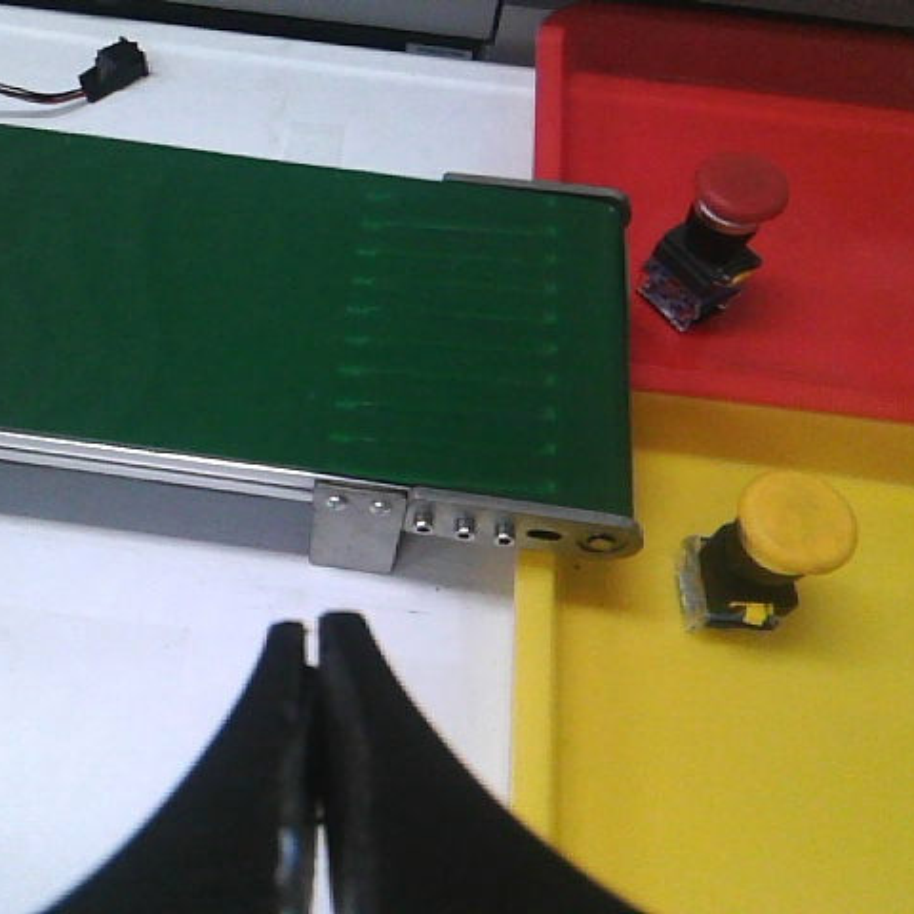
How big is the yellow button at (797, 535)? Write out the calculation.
Physical size ≈ 3.6 cm
Opposite edges: (797, 473), (797, 576)
Size in the image = 576 - 473 = 103 px
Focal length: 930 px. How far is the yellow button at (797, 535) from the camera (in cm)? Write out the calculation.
Distance = focal length · physical size / size in the image = 930 · 3.6 / 103 = 32.5 cm
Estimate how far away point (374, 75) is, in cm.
54.3
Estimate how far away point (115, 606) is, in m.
0.38
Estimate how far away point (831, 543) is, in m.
0.31
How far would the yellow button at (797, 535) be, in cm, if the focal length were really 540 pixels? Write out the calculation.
Distance = focal length · physical size / size in the image = 540 · 3.6 / 103 = 18.9 cm
